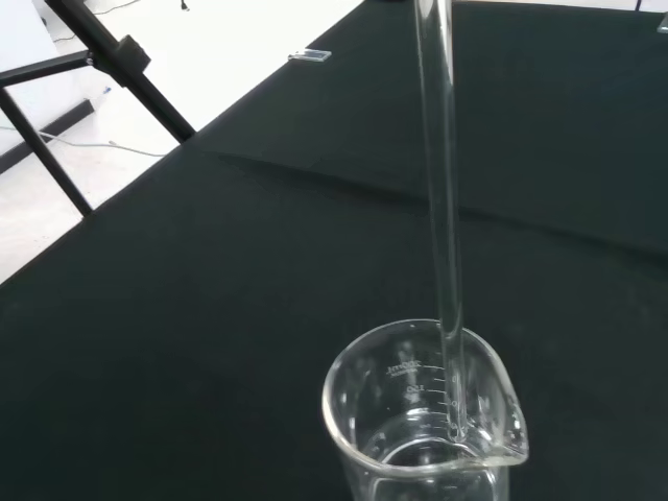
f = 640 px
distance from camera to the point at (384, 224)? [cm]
45.5
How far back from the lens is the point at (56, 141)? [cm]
217.2
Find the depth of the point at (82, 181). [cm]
194.5
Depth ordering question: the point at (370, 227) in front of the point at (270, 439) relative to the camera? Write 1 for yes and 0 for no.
0
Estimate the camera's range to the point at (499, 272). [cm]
39.9
